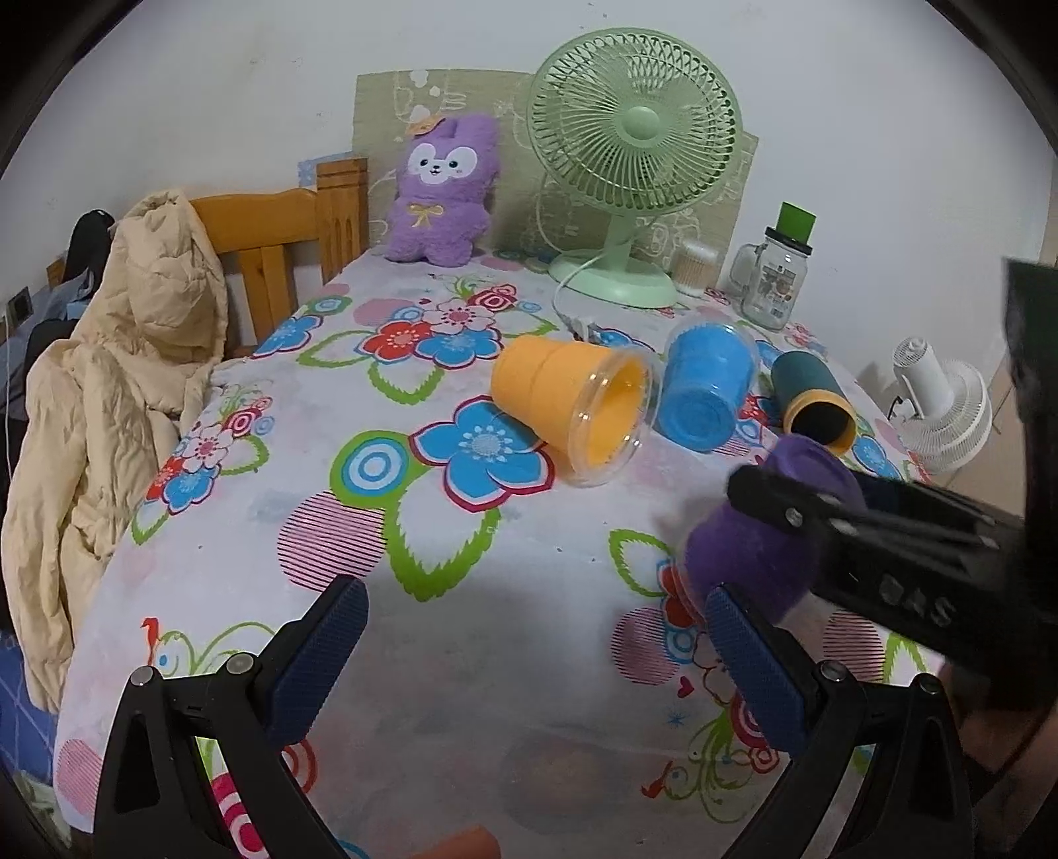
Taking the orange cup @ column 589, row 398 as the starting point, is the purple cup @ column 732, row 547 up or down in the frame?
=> down
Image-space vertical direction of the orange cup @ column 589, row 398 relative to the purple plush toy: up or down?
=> down
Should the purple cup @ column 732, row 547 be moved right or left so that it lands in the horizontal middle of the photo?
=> left
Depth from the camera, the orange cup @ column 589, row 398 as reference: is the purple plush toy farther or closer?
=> farther
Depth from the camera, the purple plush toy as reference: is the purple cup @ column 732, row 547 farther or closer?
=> closer
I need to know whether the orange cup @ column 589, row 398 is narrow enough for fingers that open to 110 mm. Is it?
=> yes
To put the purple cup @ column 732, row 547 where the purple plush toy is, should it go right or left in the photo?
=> left
